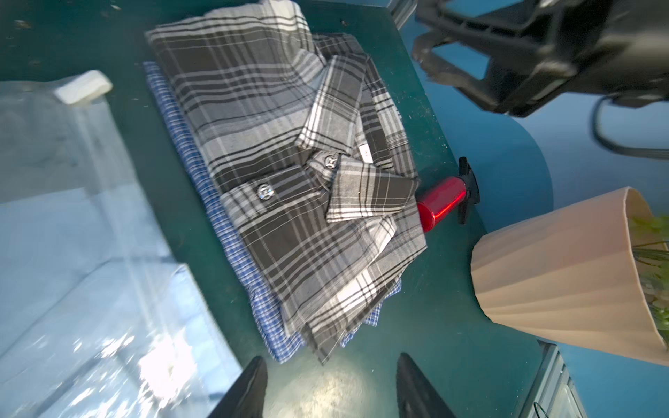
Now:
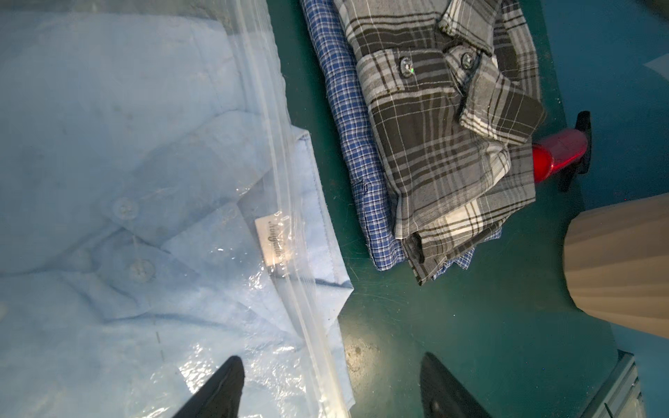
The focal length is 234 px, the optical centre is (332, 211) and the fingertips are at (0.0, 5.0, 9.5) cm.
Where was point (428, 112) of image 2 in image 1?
[297, 218]
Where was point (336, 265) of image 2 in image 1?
[231, 375]
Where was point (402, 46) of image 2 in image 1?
[258, 175]
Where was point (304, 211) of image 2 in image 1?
[189, 336]
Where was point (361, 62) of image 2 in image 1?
[222, 198]
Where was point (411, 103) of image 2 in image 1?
[276, 219]
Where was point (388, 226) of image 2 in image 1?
[280, 322]
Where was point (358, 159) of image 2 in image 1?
[243, 269]
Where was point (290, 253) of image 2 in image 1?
[179, 380]
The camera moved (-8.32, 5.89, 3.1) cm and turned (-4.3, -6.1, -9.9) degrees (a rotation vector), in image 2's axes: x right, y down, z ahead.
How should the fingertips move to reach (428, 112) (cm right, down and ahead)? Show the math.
Match in image 1: (297, 218)
Lens distortion: small
Without the rotation = (297, 218) rotated by (4.3, 6.1, 9.9) degrees = (323, 197)
Disparity in x = 323 - 428 = -105 px
Pixels from centre = 323 - 332 = -9 px
Depth = (focal length * move right - pixels from centre * move ahead) / disparity = (234 * (-8.32) - (-9) * 3.1) / (-105) = (-1946.88 - (-27.9)) / (-105) = -1918.98 / (-105) = 18.3 cm
Right of the camera: about 7.5 cm
Down from the camera: about -7.3 cm
From the fingertips = (right, down, depth) - fingertips = (7.5, -7.3, 18.3) - (0.0, 5.0, 9.5) = (7.5, -12.3, 8.8) cm
Is that point where the fingertips would close? no
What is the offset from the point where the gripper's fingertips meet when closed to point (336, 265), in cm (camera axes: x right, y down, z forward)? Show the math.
Match in image 1: (231, 375)
Lens distortion: small
Without the rotation = (231, 375) rotated by (4.3, 6.1, 9.9) degrees = (240, 328)
Disparity in x = 240 - 336 = -96 px
Pixels from centre = 240 - 332 = -92 px
Depth = (focal length * move right - pixels from centre * move ahead) / disparity = (234 * (-8.32) - (-92) * 3.1) / (-96) = (-1946.88 - (-285.2)) / (-96) = -1661.68 / (-96) = 17.3 cm
Right of the camera: about 0.3 cm
Down from the camera: about 3.7 cm
From the fingertips = (right, down, depth) - fingertips = (0.3, 3.7, 17.3) - (0.0, 5.0, 9.5) = (0.3, -1.3, 7.8) cm
Is that point where the fingertips would close? no
